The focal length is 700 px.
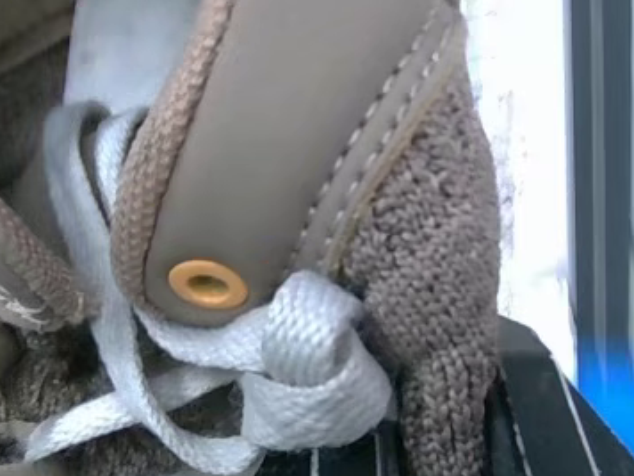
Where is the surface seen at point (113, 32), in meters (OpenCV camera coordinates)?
(-0.027, -0.027, 0.094)

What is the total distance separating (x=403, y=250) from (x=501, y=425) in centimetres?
2.0

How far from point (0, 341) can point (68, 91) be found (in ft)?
0.108

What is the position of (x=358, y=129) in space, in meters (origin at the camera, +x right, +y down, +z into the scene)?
(0.004, -0.010, 0.066)

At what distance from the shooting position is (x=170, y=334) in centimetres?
7.3

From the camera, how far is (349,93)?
0.214 feet

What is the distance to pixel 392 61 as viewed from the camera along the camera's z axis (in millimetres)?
66

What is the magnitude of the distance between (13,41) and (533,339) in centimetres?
7.6

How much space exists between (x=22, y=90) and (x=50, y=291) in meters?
0.033

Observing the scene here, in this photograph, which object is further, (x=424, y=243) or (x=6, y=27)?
(x=6, y=27)

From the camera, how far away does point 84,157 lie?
81 millimetres

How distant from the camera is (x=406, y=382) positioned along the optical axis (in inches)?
2.73

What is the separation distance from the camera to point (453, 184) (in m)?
0.067

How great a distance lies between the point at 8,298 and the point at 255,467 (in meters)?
0.033

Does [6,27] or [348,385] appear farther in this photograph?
[6,27]

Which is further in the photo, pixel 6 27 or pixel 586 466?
pixel 6 27

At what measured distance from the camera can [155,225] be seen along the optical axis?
67mm

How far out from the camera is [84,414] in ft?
0.258

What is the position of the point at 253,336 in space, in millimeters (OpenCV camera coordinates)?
(-6, 10, 68)

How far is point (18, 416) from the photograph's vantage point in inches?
3.33

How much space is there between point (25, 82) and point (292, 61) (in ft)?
0.157
